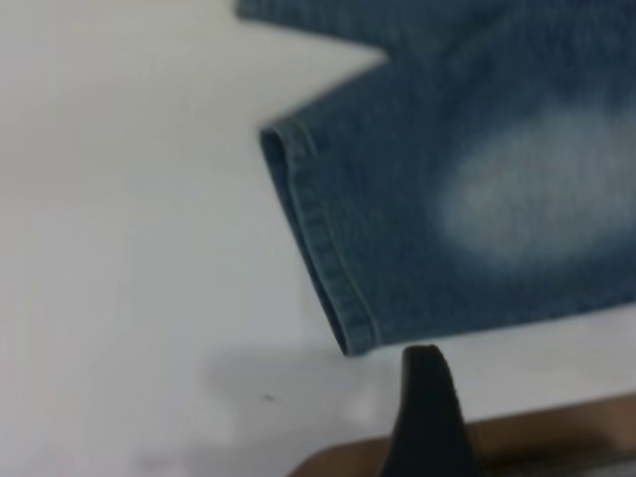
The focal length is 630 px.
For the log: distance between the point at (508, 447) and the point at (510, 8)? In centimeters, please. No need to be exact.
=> That's roughly 26 cm.
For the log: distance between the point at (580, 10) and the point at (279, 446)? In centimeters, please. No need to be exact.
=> That's roughly 32 cm.
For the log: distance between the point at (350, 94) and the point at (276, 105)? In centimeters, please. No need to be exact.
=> That's roughly 5 cm.
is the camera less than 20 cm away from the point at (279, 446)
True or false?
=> False
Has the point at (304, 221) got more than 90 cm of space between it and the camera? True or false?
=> False
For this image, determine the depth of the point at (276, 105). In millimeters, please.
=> Depth: 413 mm.
